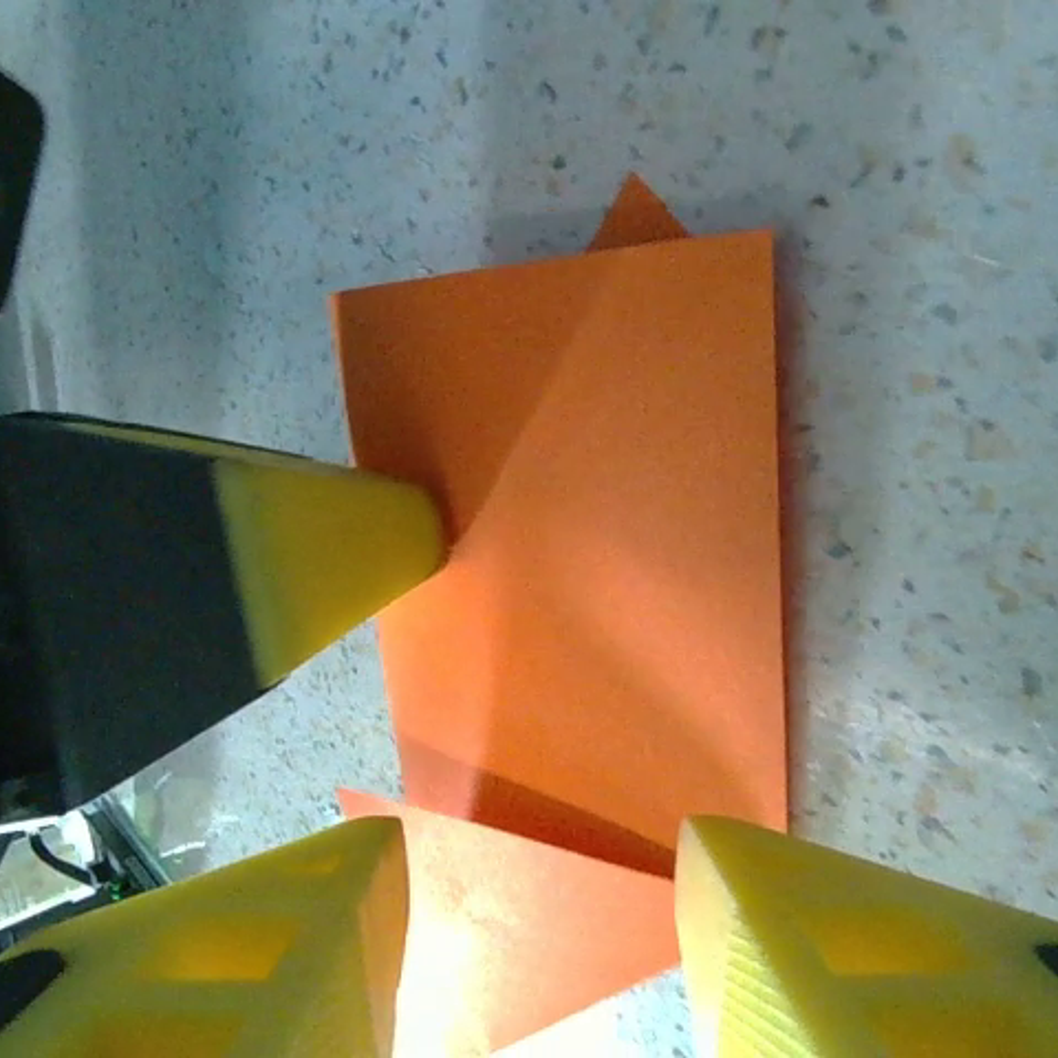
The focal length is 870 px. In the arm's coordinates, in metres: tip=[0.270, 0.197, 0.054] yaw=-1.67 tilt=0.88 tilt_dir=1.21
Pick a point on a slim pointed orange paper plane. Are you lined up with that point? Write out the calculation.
Slim pointed orange paper plane: at (585, 671)
Going straight down, the gripper lands at: (782, 727)
Gap right in the image ≈ -0.035 m
Gap up in the image ≈ 0.000 m
Image right, in the arm's axes = (cos(yaw), sin(yaw)) = (cos(-1.67), sin(-1.67)) = (-0.099, -0.995)
Image up, in the arm's axes = (-sin(yaw), cos(yaw)) = (0.995, -0.099)
Move = gap right × image right + gap up × image up = -0.035 × (-0.099, -0.995) + 0.000 × (0.995, -0.099) = (0.003, 0.035) m
New position = tip + move = (0.270, 0.197) + (0.003, 0.035) = (0.273, 0.232) m
Length of the move = √(0.003² + 0.035²) = 0.035 m
Lined up (within 0.02 m)? 0.035 ≥ 0.02, so no
